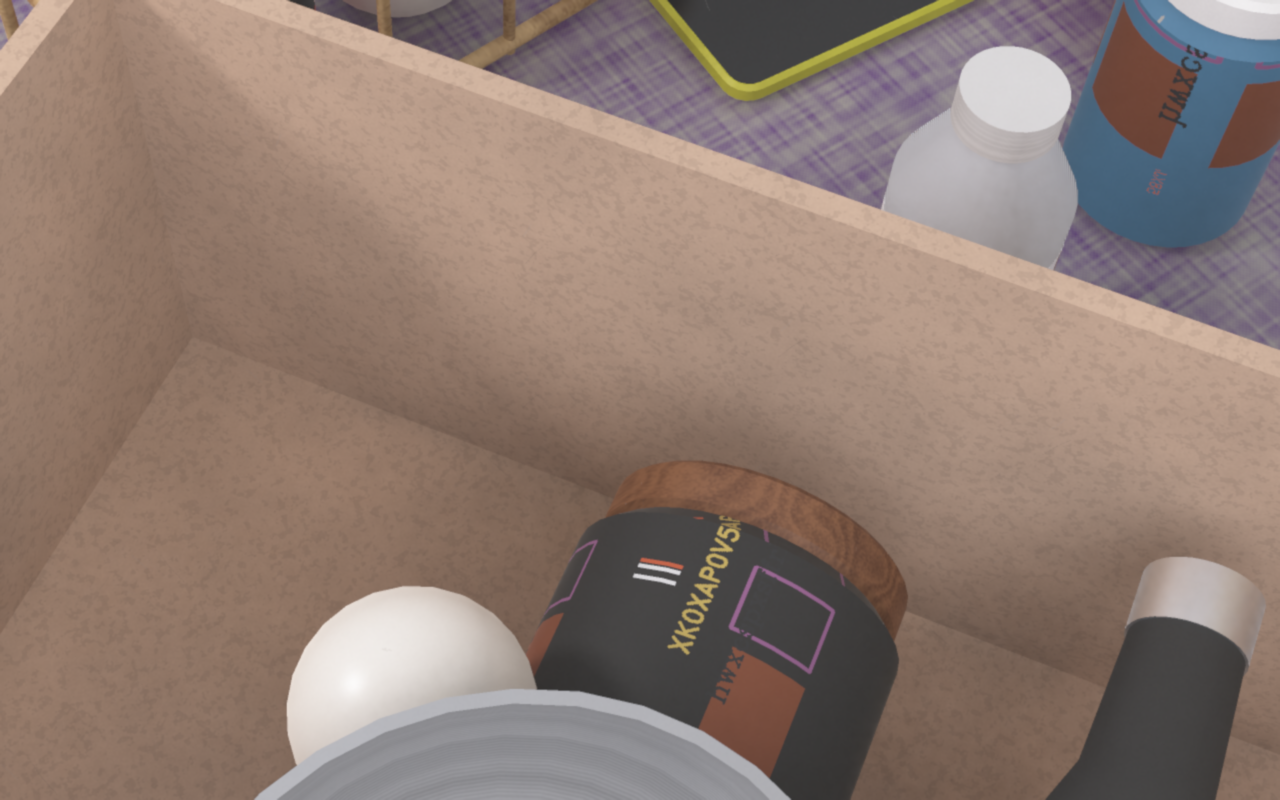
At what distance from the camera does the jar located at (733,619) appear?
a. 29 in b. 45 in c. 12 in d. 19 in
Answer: d.
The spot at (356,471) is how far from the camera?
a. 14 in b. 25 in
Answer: b.
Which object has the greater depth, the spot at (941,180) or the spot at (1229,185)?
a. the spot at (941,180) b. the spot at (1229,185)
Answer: b.
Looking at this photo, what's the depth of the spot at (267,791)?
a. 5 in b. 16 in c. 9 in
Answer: b.
